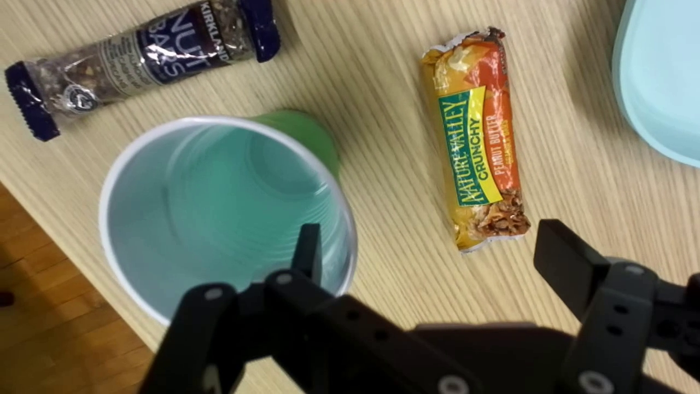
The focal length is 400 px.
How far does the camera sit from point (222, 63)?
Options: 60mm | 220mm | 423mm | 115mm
220mm
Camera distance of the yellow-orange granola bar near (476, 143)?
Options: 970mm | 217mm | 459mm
217mm
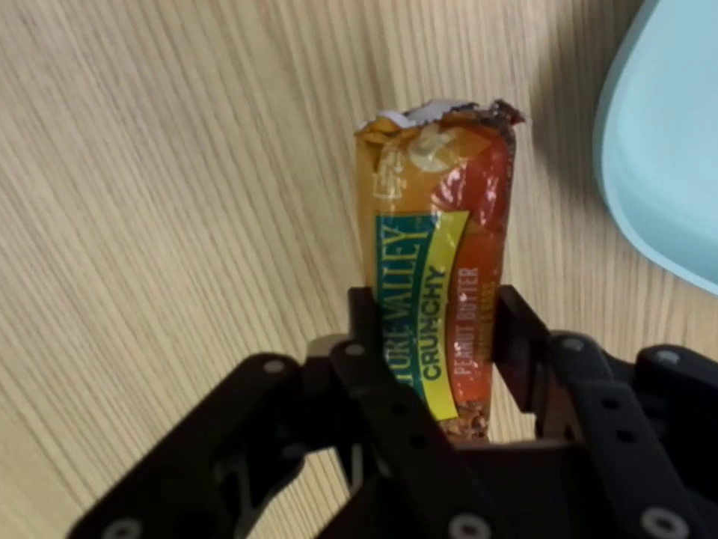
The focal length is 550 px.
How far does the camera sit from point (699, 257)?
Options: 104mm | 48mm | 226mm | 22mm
226mm
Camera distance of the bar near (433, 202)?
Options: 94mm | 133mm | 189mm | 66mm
133mm
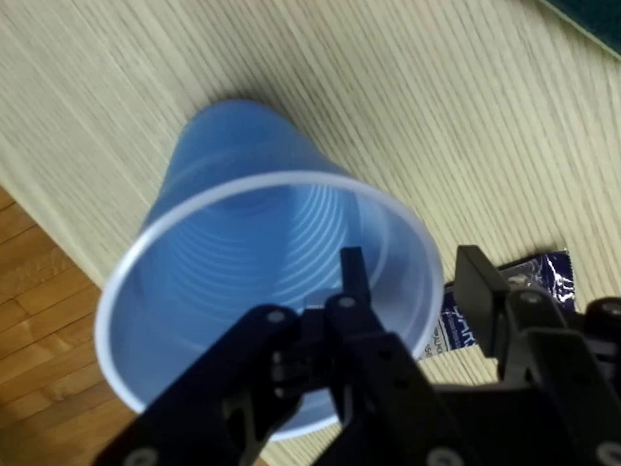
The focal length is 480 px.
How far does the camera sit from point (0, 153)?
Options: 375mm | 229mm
229mm
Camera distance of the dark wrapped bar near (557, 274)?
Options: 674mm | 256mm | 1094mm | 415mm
256mm
